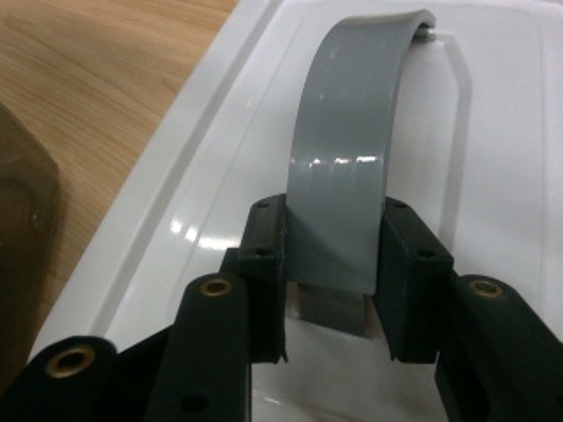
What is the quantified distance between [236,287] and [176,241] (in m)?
0.087

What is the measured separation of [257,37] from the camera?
0.190 meters

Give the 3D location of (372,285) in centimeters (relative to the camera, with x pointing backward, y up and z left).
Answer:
(-8.8, -1.7, -2.1)

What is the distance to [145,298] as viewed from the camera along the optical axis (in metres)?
0.142

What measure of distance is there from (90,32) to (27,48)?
35mm

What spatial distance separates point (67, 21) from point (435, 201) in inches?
8.47

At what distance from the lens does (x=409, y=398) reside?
103 millimetres

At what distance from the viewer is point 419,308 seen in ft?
0.236

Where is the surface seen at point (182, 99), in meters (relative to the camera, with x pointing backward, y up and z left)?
(-0.179, 0.052, 0.046)

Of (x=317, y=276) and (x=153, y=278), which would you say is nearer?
(x=317, y=276)

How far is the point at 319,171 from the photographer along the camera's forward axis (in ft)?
0.290

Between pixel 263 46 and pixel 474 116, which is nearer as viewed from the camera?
pixel 474 116

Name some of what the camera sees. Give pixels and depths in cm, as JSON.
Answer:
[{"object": "white lid", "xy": [533, 176], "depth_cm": 12.9}]

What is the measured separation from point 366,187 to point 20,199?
135mm

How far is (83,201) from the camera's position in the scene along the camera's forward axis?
16.2 centimetres

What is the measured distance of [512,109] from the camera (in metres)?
0.147

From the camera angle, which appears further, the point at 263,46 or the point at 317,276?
the point at 263,46

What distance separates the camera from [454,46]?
165mm
